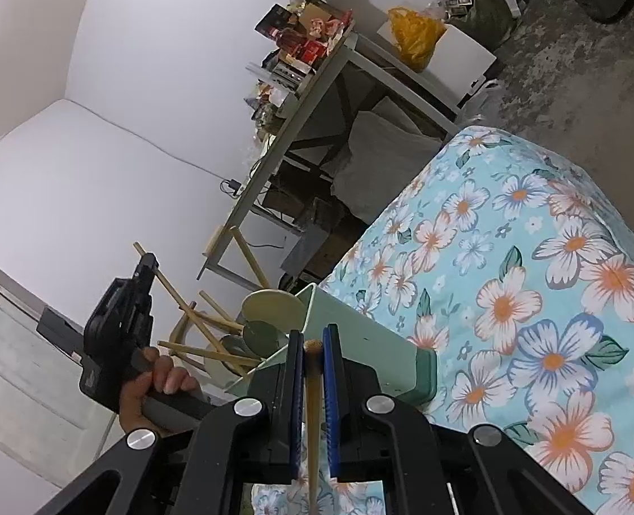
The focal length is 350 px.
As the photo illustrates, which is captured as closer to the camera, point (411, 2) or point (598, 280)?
point (598, 280)

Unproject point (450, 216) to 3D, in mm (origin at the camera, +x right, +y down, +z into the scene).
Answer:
(150, -46, 371)

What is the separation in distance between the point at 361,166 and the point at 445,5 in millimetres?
1069

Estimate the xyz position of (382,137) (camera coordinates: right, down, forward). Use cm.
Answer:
(30.4, -55.4, 152.2)

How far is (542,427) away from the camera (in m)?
0.17

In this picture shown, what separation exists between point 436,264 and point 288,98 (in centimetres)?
111.0

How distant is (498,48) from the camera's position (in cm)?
142.3

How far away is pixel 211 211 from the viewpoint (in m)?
2.47

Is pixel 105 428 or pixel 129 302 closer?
pixel 129 302

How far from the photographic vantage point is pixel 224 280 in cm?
217.1

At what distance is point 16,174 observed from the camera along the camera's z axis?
5.499 feet

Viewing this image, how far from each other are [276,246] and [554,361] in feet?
7.78

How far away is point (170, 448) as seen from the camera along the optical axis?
0.227 feet

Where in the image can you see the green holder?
(359, 334)

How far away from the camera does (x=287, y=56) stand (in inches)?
51.25

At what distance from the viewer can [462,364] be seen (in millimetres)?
263

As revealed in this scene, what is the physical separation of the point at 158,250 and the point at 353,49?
1696 mm

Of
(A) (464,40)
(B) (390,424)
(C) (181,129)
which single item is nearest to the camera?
(B) (390,424)
